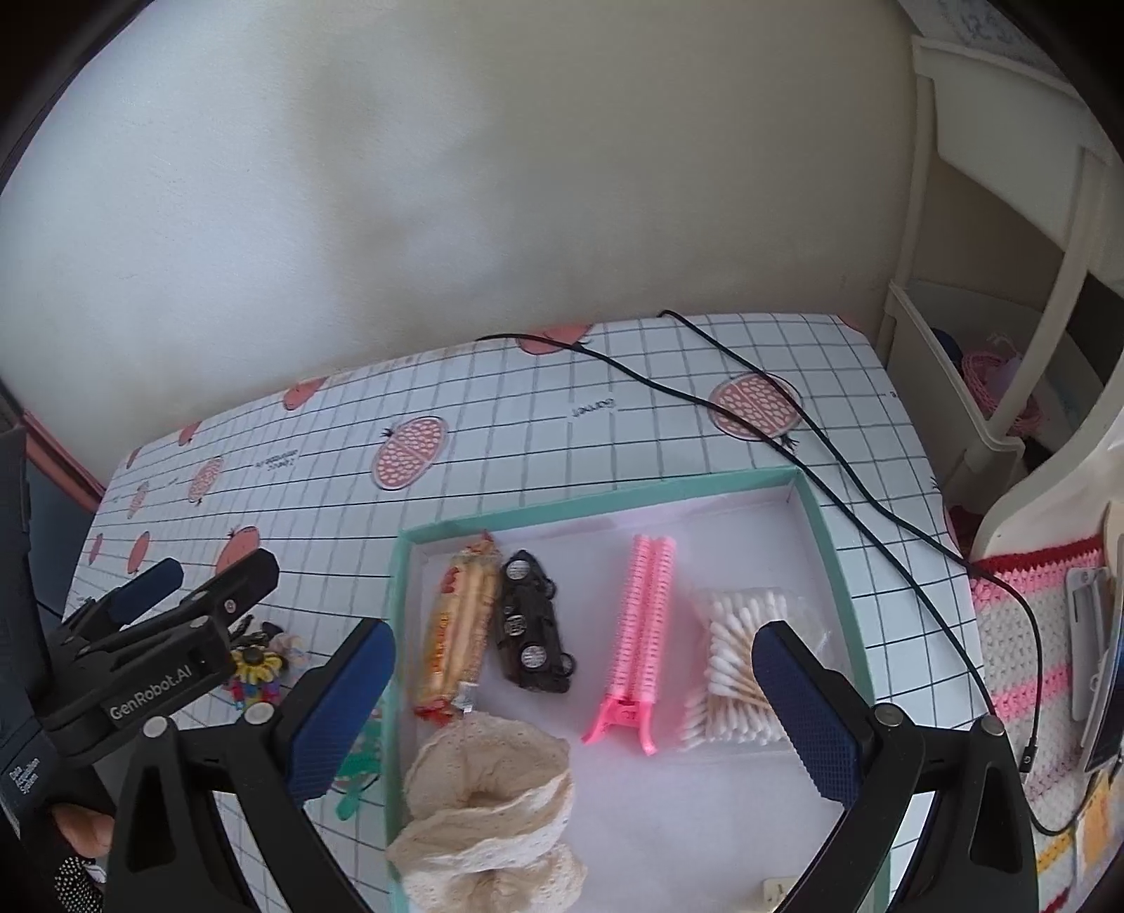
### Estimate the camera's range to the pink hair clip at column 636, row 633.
18.8 centimeters.

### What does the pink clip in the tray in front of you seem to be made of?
It seems to be made of plastic.

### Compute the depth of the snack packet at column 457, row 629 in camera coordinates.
19.3 centimeters.

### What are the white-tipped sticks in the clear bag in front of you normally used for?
They are cotton swabs, normally used for cleaning small areas or applying makeup or ointment.

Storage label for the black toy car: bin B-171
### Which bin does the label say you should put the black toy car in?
The label says the black toy car should go in bin B-171.

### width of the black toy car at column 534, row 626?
3.2 centimeters.

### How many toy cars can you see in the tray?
One toy car

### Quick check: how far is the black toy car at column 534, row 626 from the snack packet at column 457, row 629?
3.7 centimeters.

